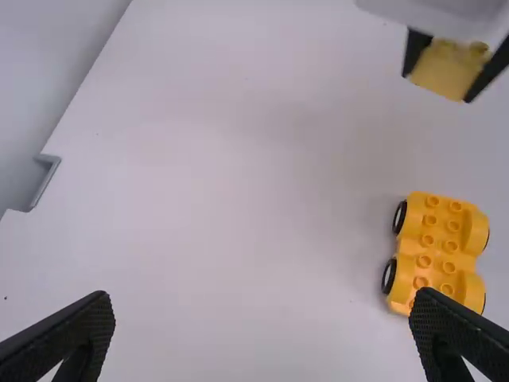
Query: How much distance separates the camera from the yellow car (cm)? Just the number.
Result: 23.1
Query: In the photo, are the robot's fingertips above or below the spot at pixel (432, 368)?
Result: above
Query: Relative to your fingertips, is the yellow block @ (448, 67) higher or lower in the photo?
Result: higher
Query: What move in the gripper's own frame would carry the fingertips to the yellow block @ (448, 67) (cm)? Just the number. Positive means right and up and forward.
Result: (10.3, 6.1, 11.4)
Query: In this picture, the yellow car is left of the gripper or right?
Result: right
